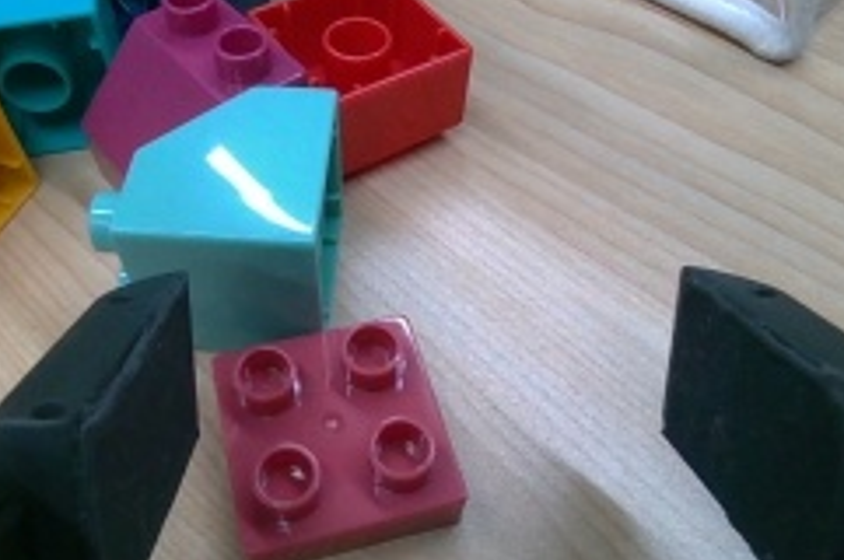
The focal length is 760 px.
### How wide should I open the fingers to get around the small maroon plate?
Close to 32 mm.

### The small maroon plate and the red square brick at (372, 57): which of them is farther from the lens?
It would be the red square brick.

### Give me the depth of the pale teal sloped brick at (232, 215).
That's 107 mm.

